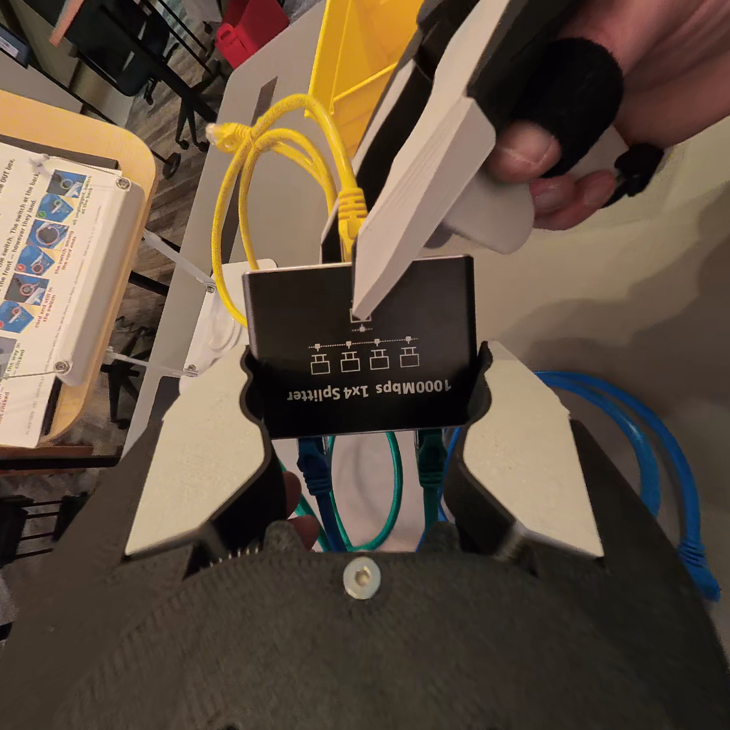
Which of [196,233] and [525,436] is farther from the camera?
[196,233]

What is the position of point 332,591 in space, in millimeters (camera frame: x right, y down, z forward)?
(-5, 35, 47)

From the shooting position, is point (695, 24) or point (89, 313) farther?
point (89, 313)

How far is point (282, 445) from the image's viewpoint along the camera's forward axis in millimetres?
355

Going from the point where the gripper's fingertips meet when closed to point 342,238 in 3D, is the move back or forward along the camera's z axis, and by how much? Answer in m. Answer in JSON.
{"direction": "back", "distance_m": 0.020}

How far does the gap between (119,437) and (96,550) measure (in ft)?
8.494

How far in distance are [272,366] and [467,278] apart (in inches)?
3.11

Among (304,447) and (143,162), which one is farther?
(143,162)

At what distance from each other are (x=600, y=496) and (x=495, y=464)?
2.1 centimetres

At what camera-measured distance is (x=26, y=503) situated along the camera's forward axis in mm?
1695

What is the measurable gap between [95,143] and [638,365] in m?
0.537

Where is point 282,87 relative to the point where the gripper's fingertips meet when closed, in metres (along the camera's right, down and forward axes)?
(-0.147, -0.485, 0.403)

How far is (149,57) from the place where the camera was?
1775 millimetres

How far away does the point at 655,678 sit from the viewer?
4.2 cm

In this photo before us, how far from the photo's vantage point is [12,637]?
0.046 meters

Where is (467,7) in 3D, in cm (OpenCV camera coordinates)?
(3.5, -12.3, 10.5)

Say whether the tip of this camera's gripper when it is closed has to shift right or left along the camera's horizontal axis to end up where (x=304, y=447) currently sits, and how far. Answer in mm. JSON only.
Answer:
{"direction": "left", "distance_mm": 24}

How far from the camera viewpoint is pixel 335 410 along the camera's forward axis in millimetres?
114

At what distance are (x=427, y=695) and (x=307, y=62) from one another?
74.3 cm

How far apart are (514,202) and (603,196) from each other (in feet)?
0.205

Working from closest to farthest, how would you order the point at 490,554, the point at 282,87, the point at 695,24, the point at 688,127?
the point at 490,554, the point at 695,24, the point at 688,127, the point at 282,87

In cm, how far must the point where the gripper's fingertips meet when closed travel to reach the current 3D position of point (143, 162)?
37.3

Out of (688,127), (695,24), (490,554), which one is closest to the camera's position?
(490,554)

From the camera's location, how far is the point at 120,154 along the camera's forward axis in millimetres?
329

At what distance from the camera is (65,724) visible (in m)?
0.036

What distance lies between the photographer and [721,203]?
0.655 ft

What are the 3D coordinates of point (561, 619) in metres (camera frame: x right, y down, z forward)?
(0.029, 0.037, 0.045)
